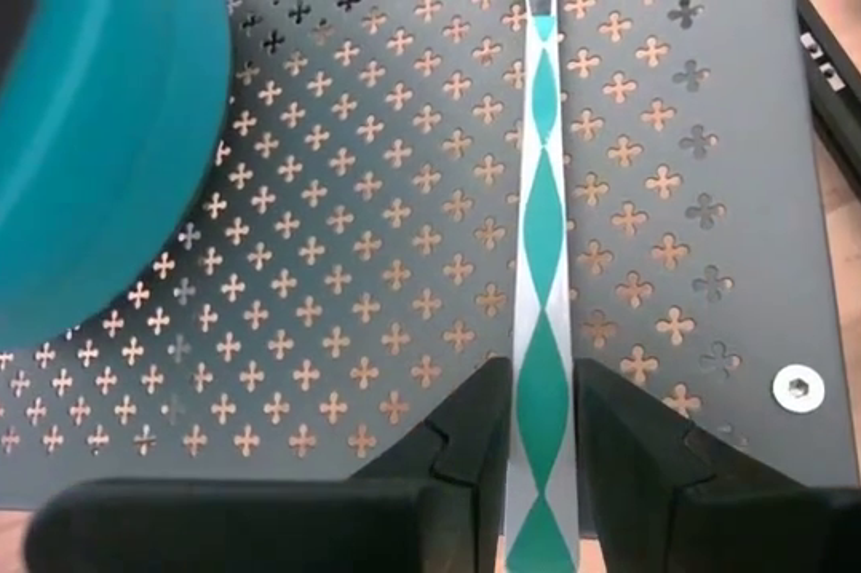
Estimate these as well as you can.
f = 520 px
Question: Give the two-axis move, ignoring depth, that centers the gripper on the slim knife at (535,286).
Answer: 0.3 cm left; 1.6 cm up

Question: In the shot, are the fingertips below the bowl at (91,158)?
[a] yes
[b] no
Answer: a

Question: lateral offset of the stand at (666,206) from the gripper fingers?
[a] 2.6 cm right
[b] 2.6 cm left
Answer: a

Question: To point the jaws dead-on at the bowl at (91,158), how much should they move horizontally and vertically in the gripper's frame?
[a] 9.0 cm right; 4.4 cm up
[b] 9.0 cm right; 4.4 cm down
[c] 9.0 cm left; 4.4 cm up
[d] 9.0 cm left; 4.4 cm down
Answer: c

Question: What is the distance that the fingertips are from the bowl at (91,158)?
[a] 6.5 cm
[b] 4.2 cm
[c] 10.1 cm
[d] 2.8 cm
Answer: c

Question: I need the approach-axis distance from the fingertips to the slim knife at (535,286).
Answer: 1.1 cm

